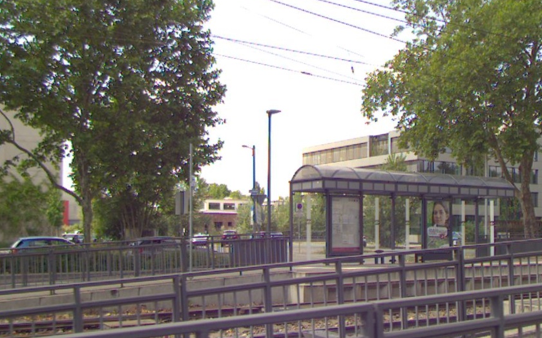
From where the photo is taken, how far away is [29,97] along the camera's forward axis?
25.8 m

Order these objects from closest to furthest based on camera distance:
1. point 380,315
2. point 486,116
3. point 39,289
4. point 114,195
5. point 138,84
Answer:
point 380,315
point 39,289
point 138,84
point 486,116
point 114,195

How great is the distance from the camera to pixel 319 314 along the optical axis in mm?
11119

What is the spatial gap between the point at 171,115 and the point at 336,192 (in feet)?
26.7

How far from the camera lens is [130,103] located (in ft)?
83.9

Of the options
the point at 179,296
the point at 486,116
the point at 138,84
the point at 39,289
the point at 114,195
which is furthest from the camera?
the point at 114,195

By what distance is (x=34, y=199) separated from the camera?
207 ft

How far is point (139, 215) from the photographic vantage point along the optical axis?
39110 millimetres

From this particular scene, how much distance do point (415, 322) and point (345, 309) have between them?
5.93 feet

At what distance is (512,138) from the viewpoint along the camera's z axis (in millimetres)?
33414

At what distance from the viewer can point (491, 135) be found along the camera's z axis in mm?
41183

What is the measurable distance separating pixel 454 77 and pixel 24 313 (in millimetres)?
28132

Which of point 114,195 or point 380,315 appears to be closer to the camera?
point 380,315

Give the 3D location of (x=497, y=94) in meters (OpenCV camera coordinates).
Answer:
(13.53, -4.28, 37.89)

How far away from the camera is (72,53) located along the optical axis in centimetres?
2846

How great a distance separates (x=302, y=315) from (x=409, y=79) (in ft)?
85.7

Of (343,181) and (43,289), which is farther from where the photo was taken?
(343,181)

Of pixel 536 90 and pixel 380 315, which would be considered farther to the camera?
pixel 536 90

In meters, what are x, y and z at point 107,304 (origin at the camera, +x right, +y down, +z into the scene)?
(-2.96, 2.38, 11.52)

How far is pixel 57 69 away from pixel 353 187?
43.2 ft

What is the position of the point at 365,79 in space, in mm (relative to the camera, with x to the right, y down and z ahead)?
(5927, -5359, 40140)

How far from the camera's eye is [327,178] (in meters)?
18.5

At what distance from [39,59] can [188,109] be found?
658 centimetres
